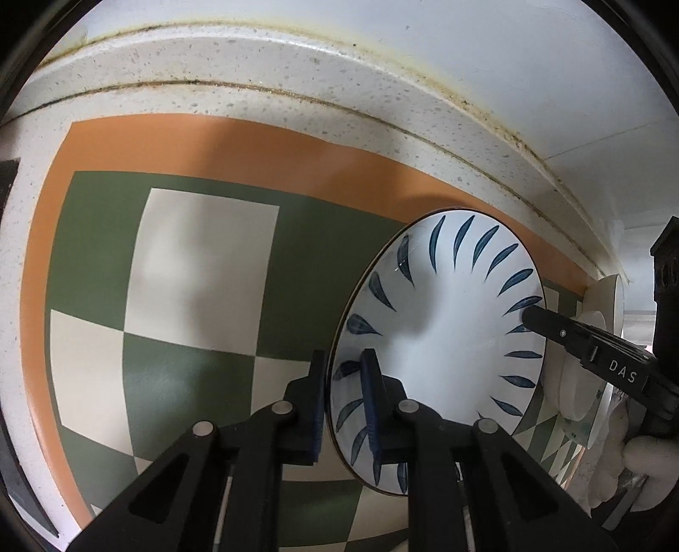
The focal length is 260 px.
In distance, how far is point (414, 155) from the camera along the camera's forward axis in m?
0.169

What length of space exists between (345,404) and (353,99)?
0.195 metres

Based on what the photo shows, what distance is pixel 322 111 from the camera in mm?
146

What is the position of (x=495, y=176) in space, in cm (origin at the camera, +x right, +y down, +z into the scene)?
(14.8, -10.5, 20.1)

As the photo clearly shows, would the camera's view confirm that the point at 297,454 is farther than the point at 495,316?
No

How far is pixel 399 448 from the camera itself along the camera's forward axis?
0.207ft

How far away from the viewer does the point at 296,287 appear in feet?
0.456

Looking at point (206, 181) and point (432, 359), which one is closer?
point (206, 181)

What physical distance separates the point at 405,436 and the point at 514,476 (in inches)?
1.44

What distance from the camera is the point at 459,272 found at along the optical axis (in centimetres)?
14.6

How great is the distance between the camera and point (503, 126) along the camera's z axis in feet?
0.508

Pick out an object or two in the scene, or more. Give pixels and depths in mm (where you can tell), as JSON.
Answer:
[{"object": "speckled countertop", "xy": [263, 64]}, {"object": "checkered mat", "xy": [191, 272], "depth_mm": 120}]

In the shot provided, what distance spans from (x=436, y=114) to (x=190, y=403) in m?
0.252

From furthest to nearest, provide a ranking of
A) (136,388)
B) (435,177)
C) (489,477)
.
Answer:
(435,177), (136,388), (489,477)

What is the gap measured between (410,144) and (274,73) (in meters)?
0.113

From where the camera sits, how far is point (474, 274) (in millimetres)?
149

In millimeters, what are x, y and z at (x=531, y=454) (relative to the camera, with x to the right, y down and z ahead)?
(263, 234, 229)

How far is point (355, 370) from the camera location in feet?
0.398
